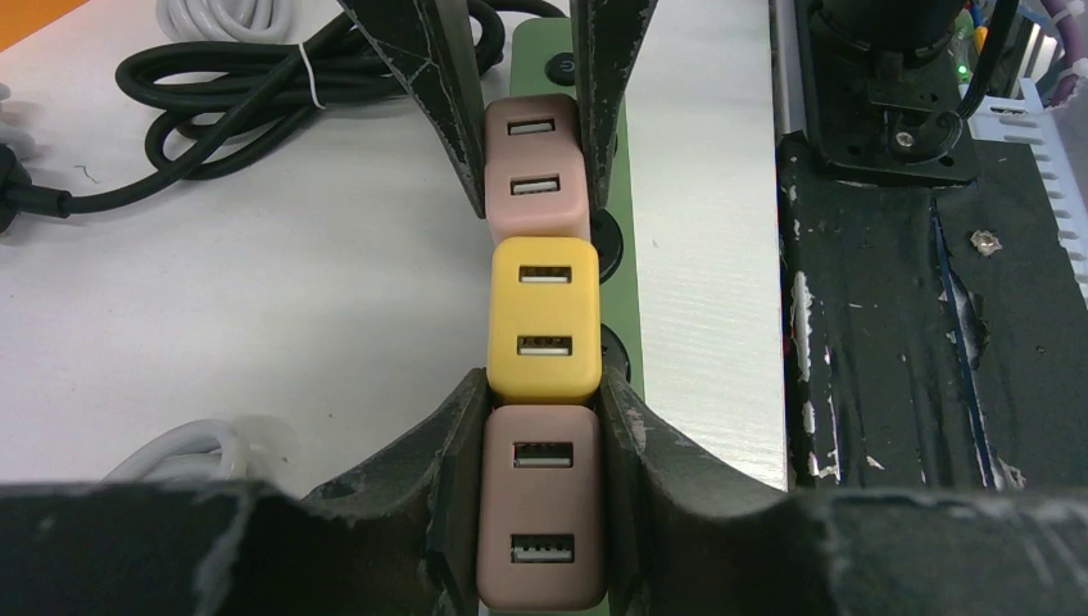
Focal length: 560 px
Q1. Sliding the yellow plug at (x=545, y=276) away from the white power strip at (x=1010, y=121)? Push it left or right, as the camera sees it?
A1. left

Q2. If the robot finishes with the white power strip and moves on to the yellow plug, is its sideways motion in the image to the right or left?
A2. left

Q3. Pushing a blind up over this picture from the bottom, which disappears first: the white power strip or the yellow plug?
A3. the yellow plug

Q4. Adding atmospheric haze in post, where far objects fade toward gray, which of the white power strip or the yellow plug would keep more of its original color?
A4. the yellow plug

Q5. Would the yellow plug have a bigger row number than the white power strip in an image array where row 0 is the top?
A5. yes

